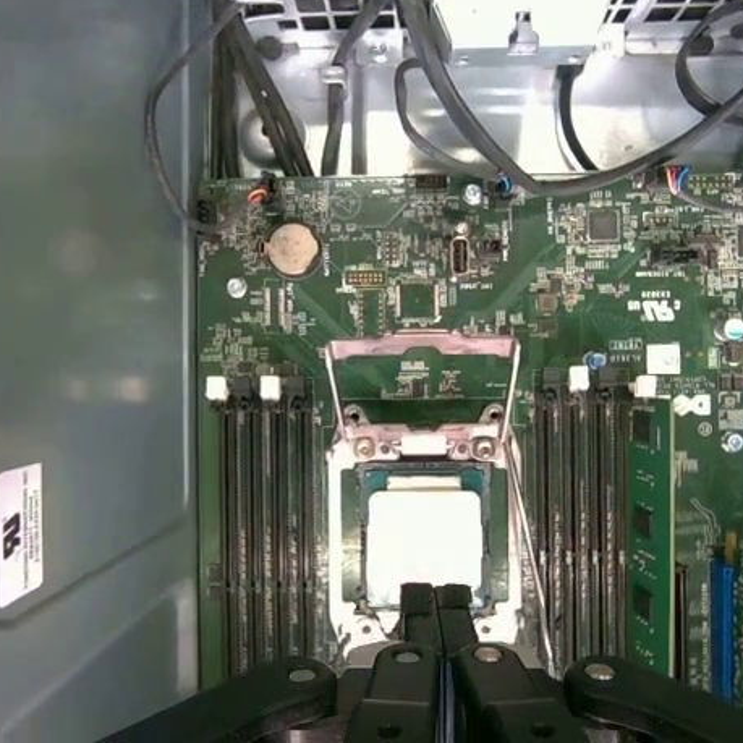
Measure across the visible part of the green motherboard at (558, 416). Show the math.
True size ~ 18.3 cm
Edges: (557, 667), (560, 198)
Size in pixels = sqrt((560 - 557)**2 + (667 - 198)**2) = 469 px
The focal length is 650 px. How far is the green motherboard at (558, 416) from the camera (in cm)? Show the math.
Depth = focal length * true size / size in pixels = 650 * 18.3 / 469 = 25.4 cm
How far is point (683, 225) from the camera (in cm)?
25.2
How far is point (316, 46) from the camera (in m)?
0.28
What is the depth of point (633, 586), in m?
0.24
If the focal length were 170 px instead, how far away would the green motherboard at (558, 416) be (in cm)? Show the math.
Depth = focal length * true size / size in pixels = 170 * 18.3 / 469 = 6.6 cm
